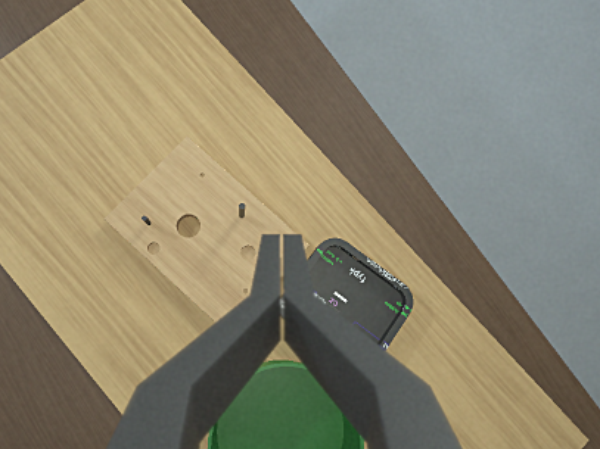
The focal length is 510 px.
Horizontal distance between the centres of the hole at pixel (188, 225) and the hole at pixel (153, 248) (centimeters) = 4 centimeters
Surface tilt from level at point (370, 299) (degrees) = 0°
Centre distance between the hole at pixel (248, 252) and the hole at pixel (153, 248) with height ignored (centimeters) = 9 centimeters
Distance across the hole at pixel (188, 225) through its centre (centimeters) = 2 centimeters
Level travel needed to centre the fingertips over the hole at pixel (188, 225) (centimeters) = 9 centimeters
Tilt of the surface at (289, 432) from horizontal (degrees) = 0°
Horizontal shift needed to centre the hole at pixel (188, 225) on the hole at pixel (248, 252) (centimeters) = 6 centimeters
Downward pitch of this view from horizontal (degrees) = 78°
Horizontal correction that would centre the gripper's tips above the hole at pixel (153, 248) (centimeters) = 10 centimeters
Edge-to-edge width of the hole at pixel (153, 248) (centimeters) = 1 centimeter
